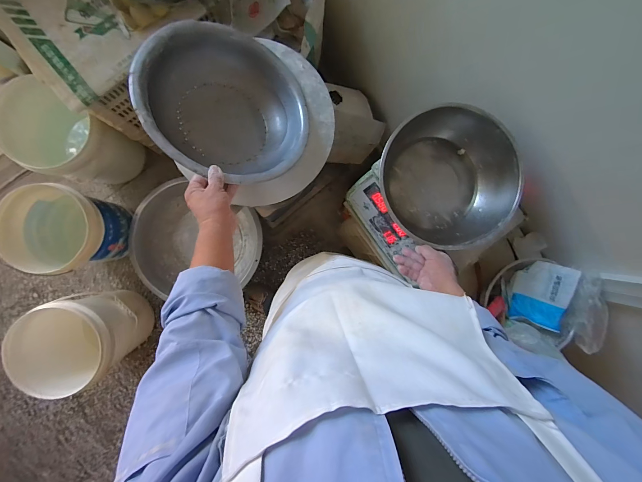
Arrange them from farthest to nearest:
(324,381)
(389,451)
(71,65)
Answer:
(71,65) → (324,381) → (389,451)

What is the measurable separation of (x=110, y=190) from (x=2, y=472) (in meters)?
1.384

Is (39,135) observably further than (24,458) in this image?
No

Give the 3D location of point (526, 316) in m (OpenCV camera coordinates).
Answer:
(0.540, 0.199, 0.748)

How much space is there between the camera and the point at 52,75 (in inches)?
29.03

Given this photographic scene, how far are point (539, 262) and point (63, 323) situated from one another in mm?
1413

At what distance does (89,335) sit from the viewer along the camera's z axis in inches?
36.60

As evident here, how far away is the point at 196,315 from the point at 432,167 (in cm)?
59.1

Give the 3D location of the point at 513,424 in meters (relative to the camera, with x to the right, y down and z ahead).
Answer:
(0.131, 0.124, 0.193)

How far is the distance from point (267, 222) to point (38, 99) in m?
0.936

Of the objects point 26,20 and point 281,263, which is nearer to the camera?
point 26,20

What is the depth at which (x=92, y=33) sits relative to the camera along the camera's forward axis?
2.448ft

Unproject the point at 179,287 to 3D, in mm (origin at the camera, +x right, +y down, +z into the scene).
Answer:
(-184, 60, 369)

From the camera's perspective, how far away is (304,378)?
0.224 meters

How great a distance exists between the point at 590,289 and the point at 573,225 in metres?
0.157

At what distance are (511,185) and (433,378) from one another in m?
0.545

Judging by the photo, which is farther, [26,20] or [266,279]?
[266,279]

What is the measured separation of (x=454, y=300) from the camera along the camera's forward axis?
321mm

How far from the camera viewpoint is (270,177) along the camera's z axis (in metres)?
0.529

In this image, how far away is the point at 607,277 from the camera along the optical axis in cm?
65.6

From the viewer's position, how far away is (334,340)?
282mm

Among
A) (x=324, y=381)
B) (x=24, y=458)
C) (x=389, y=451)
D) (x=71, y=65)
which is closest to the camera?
(x=389, y=451)

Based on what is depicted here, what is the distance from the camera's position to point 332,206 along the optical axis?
1.389 metres
